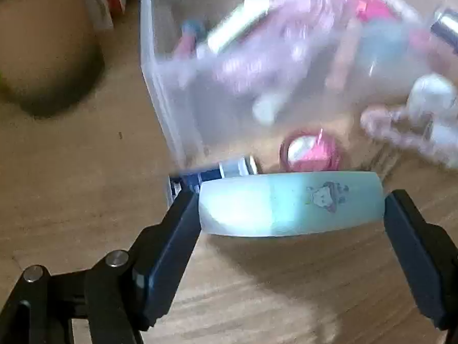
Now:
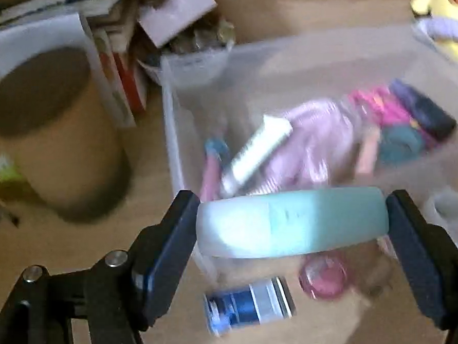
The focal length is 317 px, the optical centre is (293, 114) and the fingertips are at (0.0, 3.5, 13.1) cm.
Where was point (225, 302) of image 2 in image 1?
[190, 183]
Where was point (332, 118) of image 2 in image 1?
[313, 7]
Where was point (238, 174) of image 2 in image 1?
[213, 45]
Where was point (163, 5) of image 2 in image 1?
out of view
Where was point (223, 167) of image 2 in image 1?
[198, 41]
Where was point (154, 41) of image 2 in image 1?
out of view
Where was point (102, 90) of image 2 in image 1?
out of view
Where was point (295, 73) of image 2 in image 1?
out of view
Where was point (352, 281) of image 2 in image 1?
[337, 164]
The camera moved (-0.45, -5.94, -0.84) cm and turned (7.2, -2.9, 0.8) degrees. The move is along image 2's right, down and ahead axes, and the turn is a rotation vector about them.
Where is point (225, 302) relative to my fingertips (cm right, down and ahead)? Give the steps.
In image 1: (190, 183)
Lens distortion: too large to triangulate
Depth ≈ 17.2 cm
Right of the camera ≈ -4.4 cm
Down from the camera ≈ 11.9 cm
From the fingertips = (right, down, depth) - fingertips = (-4.4, 11.9, 17.2) - (0.0, 3.5, 13.1) = (-4.4, 8.4, 4.1) cm
If I closed now, would that point be between the fingertips? no
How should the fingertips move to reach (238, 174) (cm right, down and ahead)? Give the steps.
In image 1: (213, 45)
Lens distortion: small
With the camera's turn undone = (213, 45) rotated by (-7.2, 2.9, -0.8) degrees = (231, 87)
Parallax in y = 87 - 174 = -87 px
Pixels from centre = 87 - 114 = -27 px
Depth = (focal length × move down - pixels from centre × move ahead) / parallax = (317 × (-5.94) - (-27) × (-0.84)) / (-87) = (-1882.98 - 22.68) / (-87) = -1905.66 / (-87) = 21.9 cm
Right of the camera = (x - centre x) × depth / focal length = (238 - 293) × 21.9 / 317 = -3.8 cm
Down from the camera = (y - centre y) × depth / focal length = (174 - 114) × 21.9 / 317 = 4.1 cm
From the fingertips = (right, down, depth) - fingertips = (-3.8, 4.1, 21.9) - (0.0, 3.5, 13.1) = (-3.8, 0.6, 8.8) cm
If I closed now, would that point be between the fingertips? no
